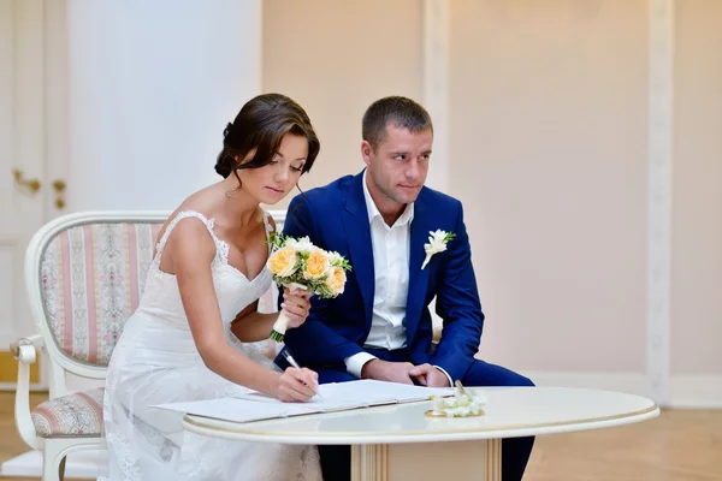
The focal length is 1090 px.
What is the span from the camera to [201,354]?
9.32ft

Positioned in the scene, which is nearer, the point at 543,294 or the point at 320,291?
the point at 320,291

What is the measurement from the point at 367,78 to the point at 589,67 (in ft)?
4.60

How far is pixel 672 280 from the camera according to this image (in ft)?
22.6

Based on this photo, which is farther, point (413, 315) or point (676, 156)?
point (676, 156)

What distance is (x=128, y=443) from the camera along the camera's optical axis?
3.12 m

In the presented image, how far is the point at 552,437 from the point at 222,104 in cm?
267

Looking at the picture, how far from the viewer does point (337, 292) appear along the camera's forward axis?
283cm

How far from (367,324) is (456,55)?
150 inches

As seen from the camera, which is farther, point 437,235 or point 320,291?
point 437,235

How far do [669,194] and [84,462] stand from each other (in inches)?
162

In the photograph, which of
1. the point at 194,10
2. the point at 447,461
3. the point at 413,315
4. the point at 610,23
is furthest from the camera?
the point at 610,23

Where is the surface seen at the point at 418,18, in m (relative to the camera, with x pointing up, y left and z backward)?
(1.42, -0.36, -6.93)

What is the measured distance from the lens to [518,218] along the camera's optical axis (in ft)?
22.8

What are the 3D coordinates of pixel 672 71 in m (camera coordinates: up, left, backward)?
(1.06, -1.95, -6.82)

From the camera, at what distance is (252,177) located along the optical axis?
304 centimetres

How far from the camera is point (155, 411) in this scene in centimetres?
313

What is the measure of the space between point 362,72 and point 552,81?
47.6 inches

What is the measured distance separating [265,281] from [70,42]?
1.86 m

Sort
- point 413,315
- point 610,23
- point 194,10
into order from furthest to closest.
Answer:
1. point 610,23
2. point 194,10
3. point 413,315

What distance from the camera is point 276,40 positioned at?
6.97 meters

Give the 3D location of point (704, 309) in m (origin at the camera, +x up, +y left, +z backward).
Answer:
(-0.44, -2.18, -6.89)

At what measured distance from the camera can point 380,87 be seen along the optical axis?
6957 mm
